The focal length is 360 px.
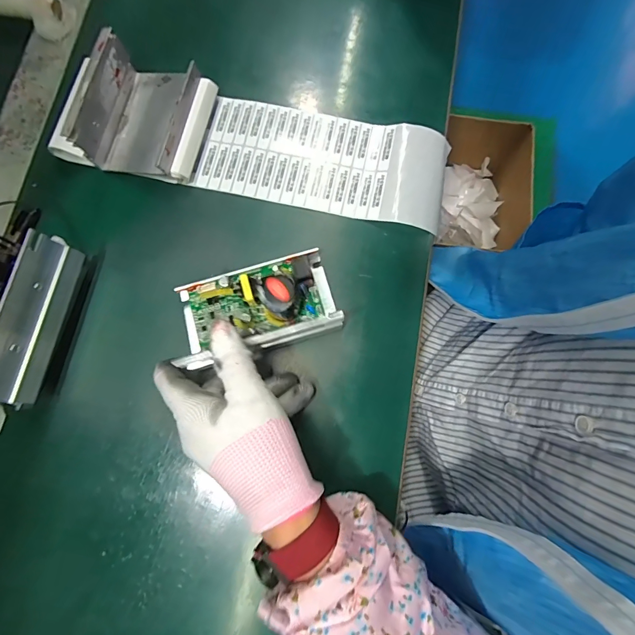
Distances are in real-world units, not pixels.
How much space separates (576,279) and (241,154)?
308mm

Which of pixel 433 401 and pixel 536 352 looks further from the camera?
pixel 433 401

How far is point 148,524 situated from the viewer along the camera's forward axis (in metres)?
0.29

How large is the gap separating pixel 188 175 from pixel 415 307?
244 millimetres

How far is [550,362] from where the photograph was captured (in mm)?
262

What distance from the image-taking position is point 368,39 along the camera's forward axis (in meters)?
0.38

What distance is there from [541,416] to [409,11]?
1.415 feet

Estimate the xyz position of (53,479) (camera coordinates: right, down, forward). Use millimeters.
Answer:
(-218, 134, 300)

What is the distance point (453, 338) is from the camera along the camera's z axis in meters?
0.43

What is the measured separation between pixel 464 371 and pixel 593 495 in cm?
17.3

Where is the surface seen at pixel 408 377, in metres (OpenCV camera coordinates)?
(0.078, 0.051, 0.312)

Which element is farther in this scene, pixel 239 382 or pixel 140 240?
pixel 140 240

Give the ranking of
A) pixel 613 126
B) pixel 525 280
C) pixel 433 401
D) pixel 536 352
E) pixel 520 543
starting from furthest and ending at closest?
pixel 613 126 → pixel 433 401 → pixel 525 280 → pixel 536 352 → pixel 520 543

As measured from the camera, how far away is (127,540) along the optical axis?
11.46 inches

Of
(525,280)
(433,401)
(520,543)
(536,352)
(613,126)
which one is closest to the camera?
(520,543)

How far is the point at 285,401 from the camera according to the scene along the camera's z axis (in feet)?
0.95

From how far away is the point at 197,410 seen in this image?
23.9 cm

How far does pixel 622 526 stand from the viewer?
0.18 metres

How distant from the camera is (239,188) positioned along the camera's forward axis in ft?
1.15

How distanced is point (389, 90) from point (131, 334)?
35.0 cm

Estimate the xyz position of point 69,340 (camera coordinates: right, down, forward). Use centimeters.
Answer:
(-22.1, 2.1, 32.5)

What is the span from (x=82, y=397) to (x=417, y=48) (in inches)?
18.94

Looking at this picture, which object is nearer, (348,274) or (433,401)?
(348,274)
